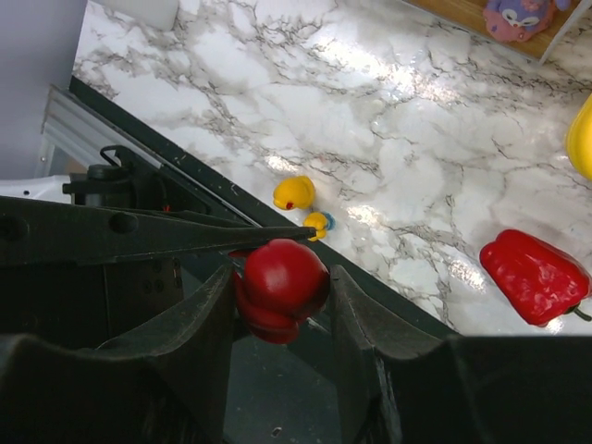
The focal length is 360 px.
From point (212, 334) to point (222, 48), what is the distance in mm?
473

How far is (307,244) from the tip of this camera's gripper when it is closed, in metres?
0.33

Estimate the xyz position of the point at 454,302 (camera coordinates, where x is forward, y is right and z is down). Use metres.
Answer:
(0.408, 0.176, 0.089)

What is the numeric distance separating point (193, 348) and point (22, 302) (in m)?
0.08

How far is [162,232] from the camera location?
0.454 feet

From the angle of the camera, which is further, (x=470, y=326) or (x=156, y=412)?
(x=470, y=326)

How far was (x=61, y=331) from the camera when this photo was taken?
0.13 metres

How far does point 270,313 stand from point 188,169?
1.477 ft

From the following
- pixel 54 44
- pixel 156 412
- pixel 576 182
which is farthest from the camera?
pixel 54 44

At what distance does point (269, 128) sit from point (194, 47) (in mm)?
163

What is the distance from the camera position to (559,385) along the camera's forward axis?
31 millimetres

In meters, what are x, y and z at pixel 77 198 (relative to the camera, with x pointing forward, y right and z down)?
(0.423, -0.260, -0.030)

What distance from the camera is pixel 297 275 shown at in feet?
0.42

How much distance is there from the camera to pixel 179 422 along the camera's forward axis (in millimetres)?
69

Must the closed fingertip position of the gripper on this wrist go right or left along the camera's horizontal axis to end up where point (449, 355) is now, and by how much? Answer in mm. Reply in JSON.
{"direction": "right", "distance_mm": 21}

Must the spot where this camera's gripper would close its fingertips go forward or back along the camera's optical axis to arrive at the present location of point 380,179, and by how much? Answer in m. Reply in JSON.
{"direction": "forward", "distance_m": 0.271}

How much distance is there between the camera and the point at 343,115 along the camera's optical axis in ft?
1.40

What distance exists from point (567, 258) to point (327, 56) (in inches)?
12.67

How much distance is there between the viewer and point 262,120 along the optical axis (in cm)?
47.2

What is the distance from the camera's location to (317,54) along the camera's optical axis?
0.43m

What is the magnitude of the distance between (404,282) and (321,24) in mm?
317

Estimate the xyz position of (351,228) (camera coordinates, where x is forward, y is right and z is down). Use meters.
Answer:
(0.445, 0.064, 0.005)

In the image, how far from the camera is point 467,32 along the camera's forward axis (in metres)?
0.36

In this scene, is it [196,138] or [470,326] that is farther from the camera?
[196,138]

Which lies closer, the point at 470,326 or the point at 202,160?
the point at 470,326

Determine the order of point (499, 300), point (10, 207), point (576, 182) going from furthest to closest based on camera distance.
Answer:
point (499, 300) > point (576, 182) > point (10, 207)

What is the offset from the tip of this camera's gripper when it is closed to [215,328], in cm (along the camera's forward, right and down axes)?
(-5.3, -1.6, 0.8)
